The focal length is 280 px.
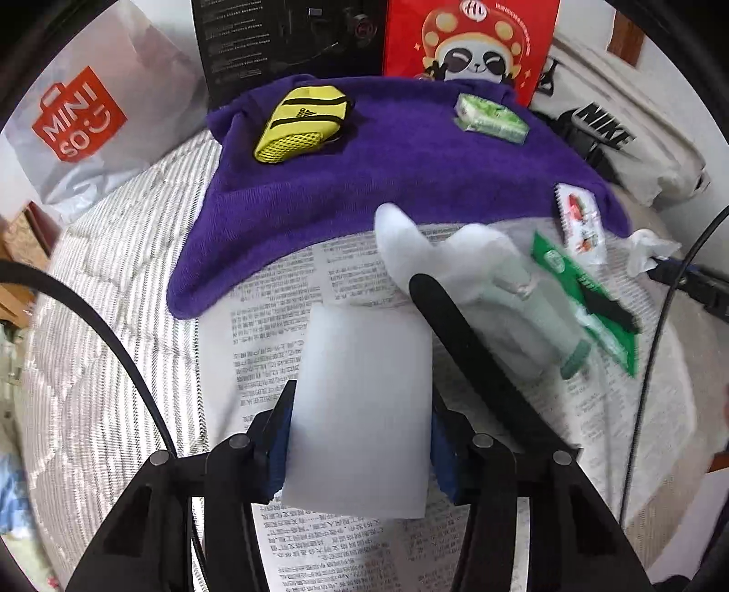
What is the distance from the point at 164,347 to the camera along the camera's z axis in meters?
0.13

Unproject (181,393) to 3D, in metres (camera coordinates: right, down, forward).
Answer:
(-0.092, 0.041, 0.120)

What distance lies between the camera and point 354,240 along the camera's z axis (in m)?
0.16

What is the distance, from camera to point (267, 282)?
0.15 m

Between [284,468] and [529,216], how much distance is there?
22.7 cm

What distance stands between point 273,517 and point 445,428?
85 mm

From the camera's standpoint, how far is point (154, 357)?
128mm

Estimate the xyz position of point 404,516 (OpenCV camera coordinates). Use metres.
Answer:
(0.016, 0.070, 0.078)

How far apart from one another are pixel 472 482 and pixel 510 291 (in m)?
0.07

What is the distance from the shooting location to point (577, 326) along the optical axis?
0.268 ft

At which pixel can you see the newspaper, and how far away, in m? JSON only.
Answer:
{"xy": [273, 291], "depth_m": 0.146}

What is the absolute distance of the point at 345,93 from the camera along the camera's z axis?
234 millimetres

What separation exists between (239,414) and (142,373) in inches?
2.74

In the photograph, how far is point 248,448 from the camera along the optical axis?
7.3cm

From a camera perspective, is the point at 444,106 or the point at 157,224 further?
the point at 444,106

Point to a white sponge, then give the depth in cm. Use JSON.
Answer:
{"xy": [359, 410], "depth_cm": 9.6}

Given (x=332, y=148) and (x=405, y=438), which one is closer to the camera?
(x=405, y=438)

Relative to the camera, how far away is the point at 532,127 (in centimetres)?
22.3

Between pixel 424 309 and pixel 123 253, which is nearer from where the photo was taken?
pixel 424 309
